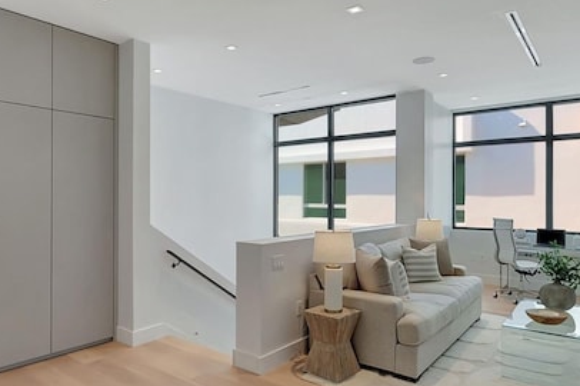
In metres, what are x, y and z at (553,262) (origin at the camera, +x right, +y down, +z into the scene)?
(2.41, 0.65, 4.11)

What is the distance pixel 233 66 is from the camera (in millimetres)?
5251

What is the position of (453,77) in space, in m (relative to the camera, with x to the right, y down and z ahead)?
(2.06, -1.45, 5.78)

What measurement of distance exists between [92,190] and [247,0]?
7.24ft

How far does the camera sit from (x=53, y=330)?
3.65m

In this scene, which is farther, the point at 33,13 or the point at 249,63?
the point at 249,63

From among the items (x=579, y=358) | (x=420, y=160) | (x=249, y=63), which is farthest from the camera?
(x=420, y=160)

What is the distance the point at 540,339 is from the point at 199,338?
3.54 meters

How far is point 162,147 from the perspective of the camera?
6220 mm

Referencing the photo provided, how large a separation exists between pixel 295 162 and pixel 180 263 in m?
4.12

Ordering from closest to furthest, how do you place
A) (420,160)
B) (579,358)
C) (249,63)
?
(579,358) → (249,63) → (420,160)

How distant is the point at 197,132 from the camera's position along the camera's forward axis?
22.3 ft

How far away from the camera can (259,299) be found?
11.2 ft

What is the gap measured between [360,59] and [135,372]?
394 cm

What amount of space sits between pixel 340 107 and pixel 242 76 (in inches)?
103

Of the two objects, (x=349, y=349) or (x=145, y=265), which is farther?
(x=145, y=265)

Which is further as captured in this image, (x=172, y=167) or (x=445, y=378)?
(x=172, y=167)

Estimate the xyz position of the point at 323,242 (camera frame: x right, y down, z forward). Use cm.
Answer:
(26, 41, 352)

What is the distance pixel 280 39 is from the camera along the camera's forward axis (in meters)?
4.34

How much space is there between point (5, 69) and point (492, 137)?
278 inches

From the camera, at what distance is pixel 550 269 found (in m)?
4.08

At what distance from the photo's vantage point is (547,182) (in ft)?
23.2

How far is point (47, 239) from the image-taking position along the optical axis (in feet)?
12.0
